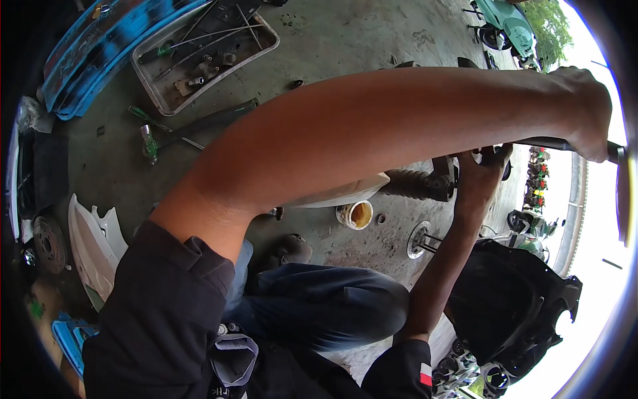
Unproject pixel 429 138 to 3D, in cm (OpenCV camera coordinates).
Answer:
(5.3, -2.9, 8.6)

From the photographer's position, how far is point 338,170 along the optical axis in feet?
0.343

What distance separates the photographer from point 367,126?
0.088 metres

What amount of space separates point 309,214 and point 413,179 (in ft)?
1.331

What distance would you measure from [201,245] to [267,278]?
1.595 feet

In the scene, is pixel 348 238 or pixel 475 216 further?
pixel 348 238

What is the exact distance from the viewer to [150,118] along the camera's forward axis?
1.255 ft

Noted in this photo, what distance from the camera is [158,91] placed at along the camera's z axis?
37.3 centimetres

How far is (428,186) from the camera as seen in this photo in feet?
0.927

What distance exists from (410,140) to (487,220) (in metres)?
2.490

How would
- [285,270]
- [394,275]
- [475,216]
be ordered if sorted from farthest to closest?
1. [394,275]
2. [285,270]
3. [475,216]

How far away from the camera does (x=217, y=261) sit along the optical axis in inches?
3.87

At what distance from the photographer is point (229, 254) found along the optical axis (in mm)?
118

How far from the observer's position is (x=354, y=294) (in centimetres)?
31.6

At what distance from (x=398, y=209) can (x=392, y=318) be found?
67.0 centimetres

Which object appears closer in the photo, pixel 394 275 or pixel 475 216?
pixel 475 216

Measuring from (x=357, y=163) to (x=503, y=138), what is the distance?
0.084 metres

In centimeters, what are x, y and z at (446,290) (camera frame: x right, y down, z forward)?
(20.6, 15.0, 26.3)

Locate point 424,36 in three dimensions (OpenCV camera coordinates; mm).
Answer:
(618, -954, 803)

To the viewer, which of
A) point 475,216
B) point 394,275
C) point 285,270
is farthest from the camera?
point 394,275

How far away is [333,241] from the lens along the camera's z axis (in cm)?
74.6
